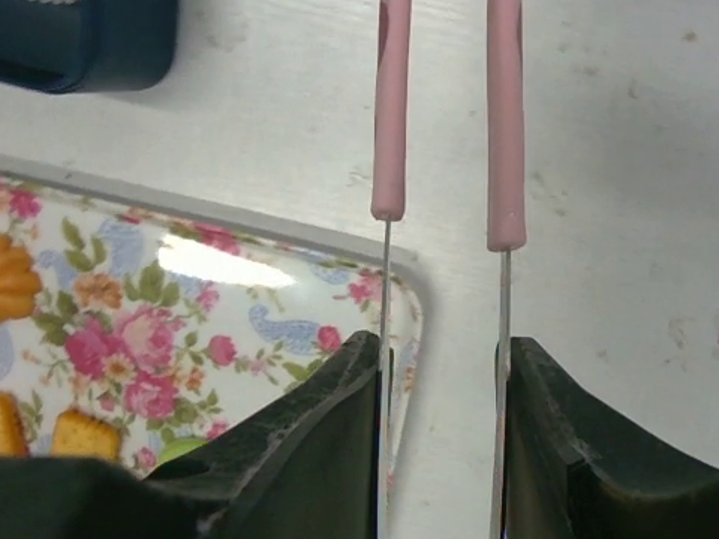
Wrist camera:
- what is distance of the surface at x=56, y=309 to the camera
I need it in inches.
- roughly 13.5 in
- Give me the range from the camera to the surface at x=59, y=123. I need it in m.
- roughly 0.318 m
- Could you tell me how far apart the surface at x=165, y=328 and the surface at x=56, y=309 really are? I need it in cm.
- roughly 5.7 cm
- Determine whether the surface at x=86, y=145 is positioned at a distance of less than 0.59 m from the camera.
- yep
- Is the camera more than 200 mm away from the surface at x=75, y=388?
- yep
